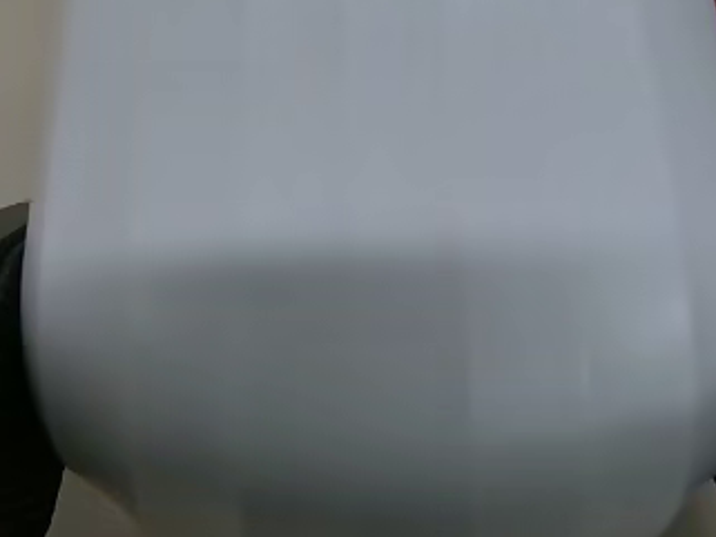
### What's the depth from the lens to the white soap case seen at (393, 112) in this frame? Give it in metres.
roughly 0.068 metres

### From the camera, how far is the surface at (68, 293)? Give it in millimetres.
roughly 64 millimetres

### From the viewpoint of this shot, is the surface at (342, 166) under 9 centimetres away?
yes

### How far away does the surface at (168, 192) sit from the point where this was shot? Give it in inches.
roughly 2.6 inches

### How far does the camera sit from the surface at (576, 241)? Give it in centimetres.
roughly 6.5 centimetres

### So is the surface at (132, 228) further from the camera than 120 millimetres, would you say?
no

